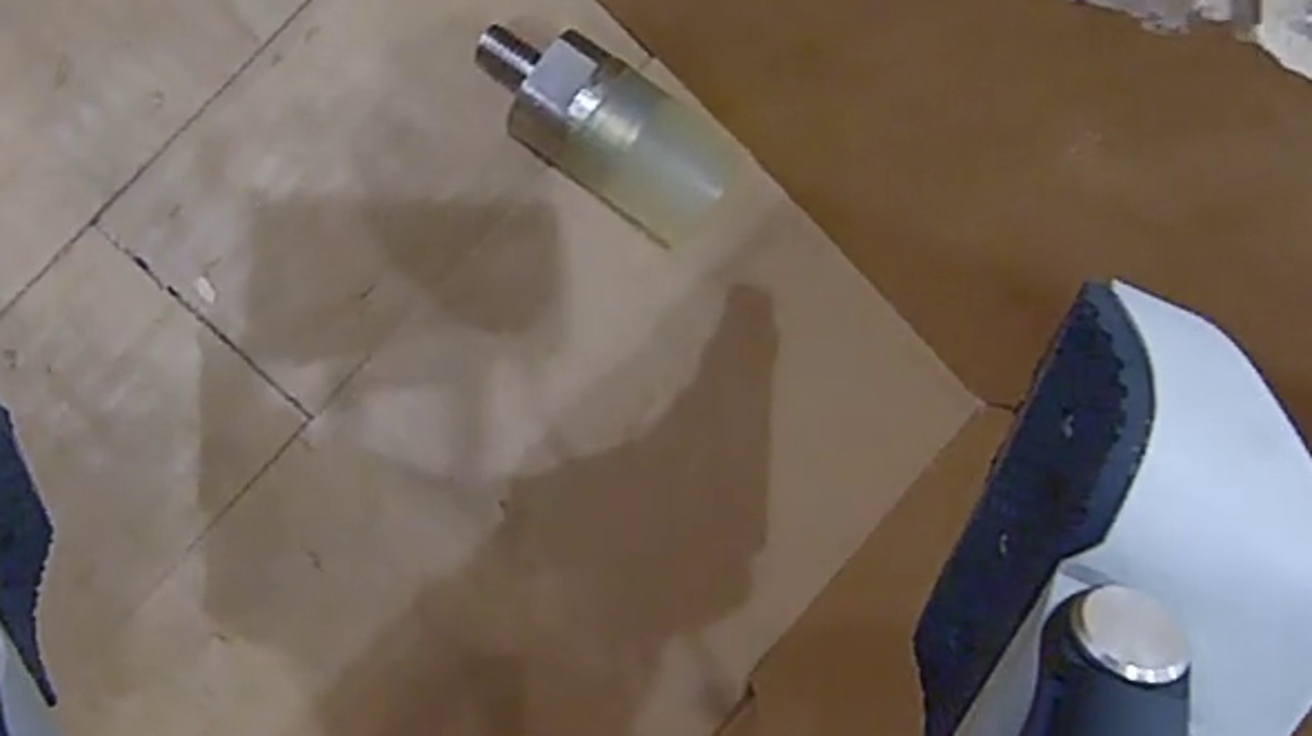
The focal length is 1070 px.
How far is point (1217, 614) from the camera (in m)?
0.080
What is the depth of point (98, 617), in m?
0.225
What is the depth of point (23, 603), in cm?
9.6
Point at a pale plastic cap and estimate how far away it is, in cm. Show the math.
Location: (605, 136)
Edges: (589, 111), (716, 201)
Apparent size = sqrt((716 - 589)**2 + (201 - 111)**2) = 156 px
Actual size ~ 3.1 cm
Depth = focal length * actual size / apparent size = 1070 * 3.1 / 156 = 21.3 cm
